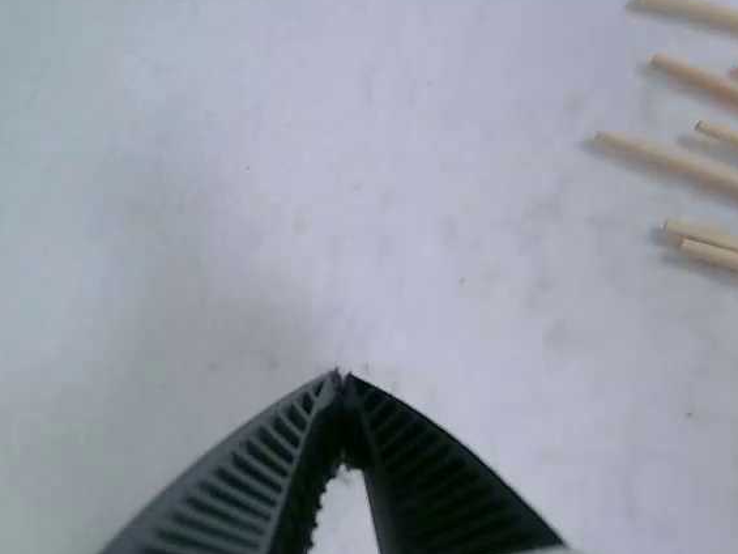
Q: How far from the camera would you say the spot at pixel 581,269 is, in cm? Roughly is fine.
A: 17 centimeters.
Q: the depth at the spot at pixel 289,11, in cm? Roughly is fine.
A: 20 centimeters.
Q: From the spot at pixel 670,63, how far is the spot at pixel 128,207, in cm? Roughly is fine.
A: 17 centimeters.
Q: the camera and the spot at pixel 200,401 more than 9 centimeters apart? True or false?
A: True.
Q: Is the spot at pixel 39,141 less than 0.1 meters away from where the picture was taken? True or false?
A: False.
